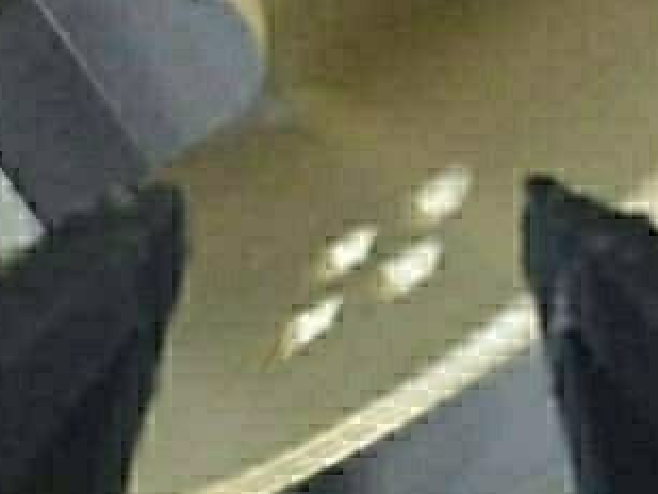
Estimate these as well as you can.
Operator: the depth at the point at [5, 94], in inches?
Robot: 52.3 in
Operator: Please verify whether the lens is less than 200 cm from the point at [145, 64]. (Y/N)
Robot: Y
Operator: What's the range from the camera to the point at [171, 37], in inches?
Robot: 49.2 in
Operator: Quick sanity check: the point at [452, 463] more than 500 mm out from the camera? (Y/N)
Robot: Y
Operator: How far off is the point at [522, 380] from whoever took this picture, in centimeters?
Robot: 120.1 cm
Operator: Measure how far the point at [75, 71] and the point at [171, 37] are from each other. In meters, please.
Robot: 0.115 m
